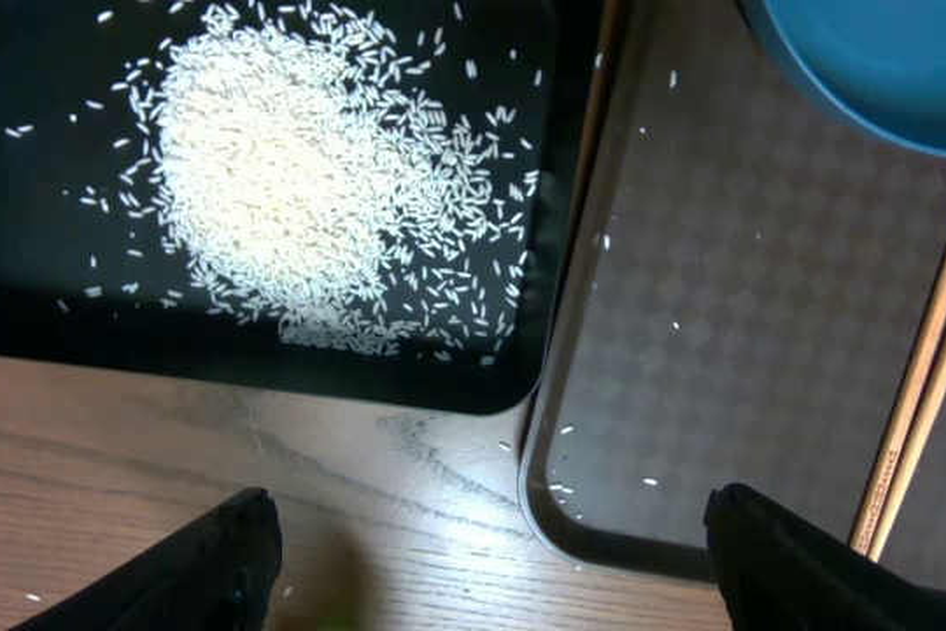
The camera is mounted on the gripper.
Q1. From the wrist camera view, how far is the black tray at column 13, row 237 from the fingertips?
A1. 27.1 cm

